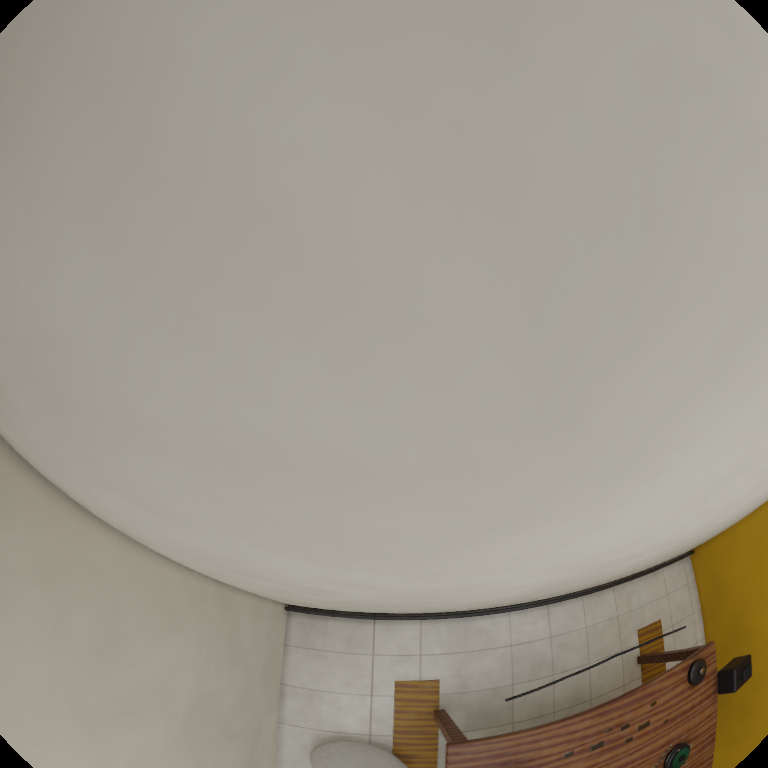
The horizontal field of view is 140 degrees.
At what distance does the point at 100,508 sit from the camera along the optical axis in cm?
37.6

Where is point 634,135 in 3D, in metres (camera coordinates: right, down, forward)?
(0.067, -0.066, 0.045)

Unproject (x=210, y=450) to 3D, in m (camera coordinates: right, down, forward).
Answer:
(-0.101, 0.039, 0.161)

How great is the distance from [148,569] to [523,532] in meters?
0.940

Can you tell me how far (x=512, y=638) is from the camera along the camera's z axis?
4.788ft

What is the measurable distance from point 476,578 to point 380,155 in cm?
60.1

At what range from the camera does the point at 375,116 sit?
53 millimetres

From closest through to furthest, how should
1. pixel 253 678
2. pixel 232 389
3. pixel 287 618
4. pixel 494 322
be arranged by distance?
pixel 494 322 < pixel 232 389 < pixel 253 678 < pixel 287 618

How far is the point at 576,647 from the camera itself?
1316mm

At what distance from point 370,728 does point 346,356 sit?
91.11 inches

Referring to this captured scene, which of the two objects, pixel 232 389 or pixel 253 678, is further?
pixel 253 678

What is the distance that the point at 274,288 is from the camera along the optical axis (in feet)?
0.289

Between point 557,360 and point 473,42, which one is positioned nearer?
point 473,42

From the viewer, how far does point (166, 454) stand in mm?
172

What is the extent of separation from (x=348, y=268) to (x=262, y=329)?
0.038 metres

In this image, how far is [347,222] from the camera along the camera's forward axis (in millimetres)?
74

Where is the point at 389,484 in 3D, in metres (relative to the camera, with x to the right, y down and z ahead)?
(0.003, 0.059, 0.178)

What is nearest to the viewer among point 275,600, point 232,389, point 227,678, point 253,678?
point 232,389

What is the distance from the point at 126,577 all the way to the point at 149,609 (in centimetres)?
14.6

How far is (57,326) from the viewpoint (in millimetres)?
94

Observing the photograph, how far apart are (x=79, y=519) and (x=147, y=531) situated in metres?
0.229

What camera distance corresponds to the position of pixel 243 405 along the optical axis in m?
0.129

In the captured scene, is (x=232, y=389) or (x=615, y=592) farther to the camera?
(x=615, y=592)
